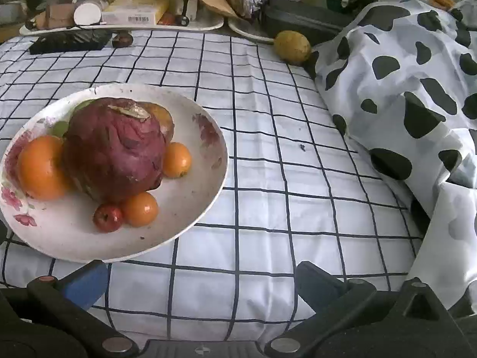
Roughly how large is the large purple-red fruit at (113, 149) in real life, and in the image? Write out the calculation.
Actual span ≈ 7.2 cm
Opposite edges: (109, 202), (118, 98)
Span in pixels = √((118 − 109)² + (202 − 98)²) = 104 px
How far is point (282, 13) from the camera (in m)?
0.404
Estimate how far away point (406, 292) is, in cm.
7.1
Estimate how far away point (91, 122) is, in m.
0.171
